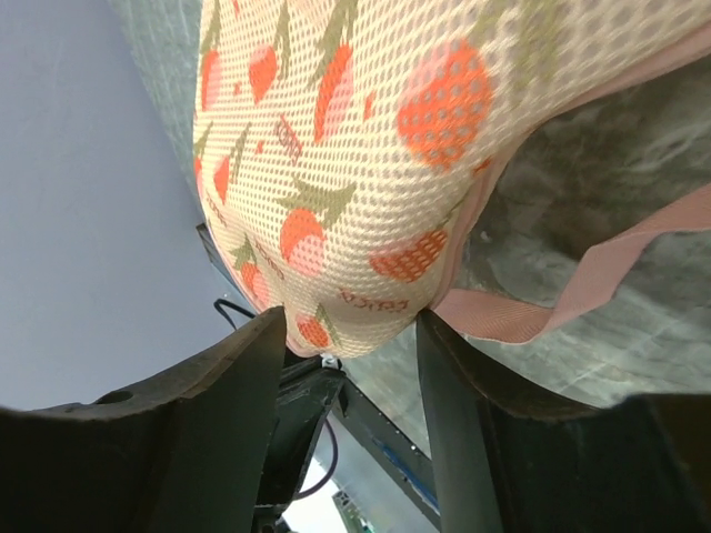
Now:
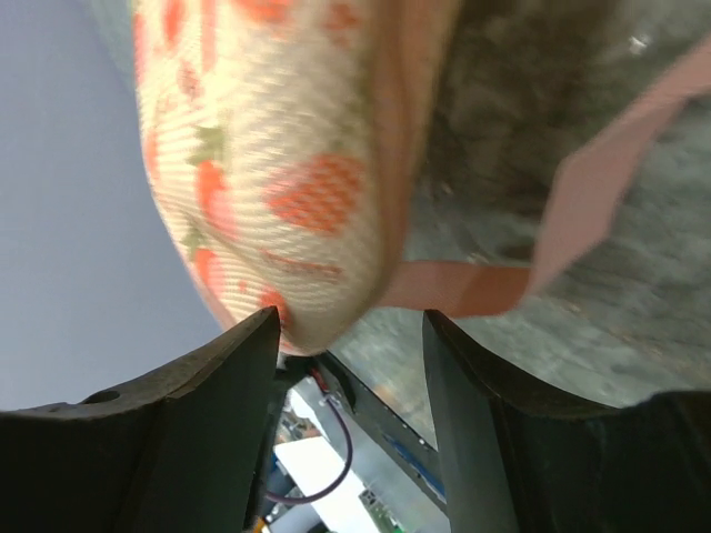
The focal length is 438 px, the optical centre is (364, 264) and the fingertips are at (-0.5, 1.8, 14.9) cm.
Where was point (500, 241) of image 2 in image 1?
[525, 283]
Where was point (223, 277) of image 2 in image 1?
[267, 290]
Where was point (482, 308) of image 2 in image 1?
[503, 337]
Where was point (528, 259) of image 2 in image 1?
[548, 301]
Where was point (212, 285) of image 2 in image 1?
[258, 294]
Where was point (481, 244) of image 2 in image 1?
[507, 284]
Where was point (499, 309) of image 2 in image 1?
[516, 338]
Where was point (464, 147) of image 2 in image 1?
[508, 206]
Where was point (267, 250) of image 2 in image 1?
[347, 290]
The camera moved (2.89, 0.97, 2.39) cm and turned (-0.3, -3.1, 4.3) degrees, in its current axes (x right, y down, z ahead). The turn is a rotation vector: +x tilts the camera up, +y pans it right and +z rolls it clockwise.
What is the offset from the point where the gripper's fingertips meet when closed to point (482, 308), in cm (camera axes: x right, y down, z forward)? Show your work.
In image 1: (503, 337)
Lens distortion: small
Without the rotation = (503, 337) rotated by (0.3, 3.1, -4.3) degrees = (535, 324)
Parallax in x = 535 − 482 = 53 px
Pixels from centre = 535 − 364 = 171 px
Depth = (focal length × move right − pixels from centre × move ahead) / parallax = (438 × 2.89 − 171 × 2.39) / 53 = (1265.82 − 408.69) / 53 = 857.13 / 53 = 16.2 cm
Right of the camera = (x − centre x) × depth / focal length = (482 − 364) × 16.2 / 438 = 4.4 cm
Down from the camera = (y − centre y) × depth / focal length = (308 − 264) × 16.2 / 438 = 1.6 cm
From the fingertips = (right, down, depth) − fingertips = (4.4, 1.6, 16.2) − (-0.5, 1.8, 14.9) = (4.9, -0.2, 1.3) cm
Between the fingers? maybe
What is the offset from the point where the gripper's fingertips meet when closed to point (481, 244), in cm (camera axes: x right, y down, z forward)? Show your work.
In image 1: (507, 284)
Lens distortion: small
Without the rotation = (507, 284) rotated by (0.3, 3.1, -4.3) degrees = (535, 270)
Parallax in x = 535 − 481 = 54 px
Pixels from centre = 535 − 364 = 171 px
Depth = (focal length × move right − pixels from centre × move ahead) / parallax = (438 × 2.89 − 171 × 2.39) / 54 = (1265.82 − 408.69) / 54 = 857.13 / 54 = 15.9 cm
Right of the camera = (x − centre x) × depth / focal length = (481 − 364) × 15.9 / 438 = 4.2 cm
Down from the camera = (y − centre y) × depth / focal length = (244 − 264) × 15.9 / 438 = -0.7 cm
From the fingertips = (right, down, depth) − fingertips = (4.2, -0.7, 15.9) − (-0.5, 1.8, 14.9) = (4.7, -2.5, 1.0) cm
Between the fingers? no
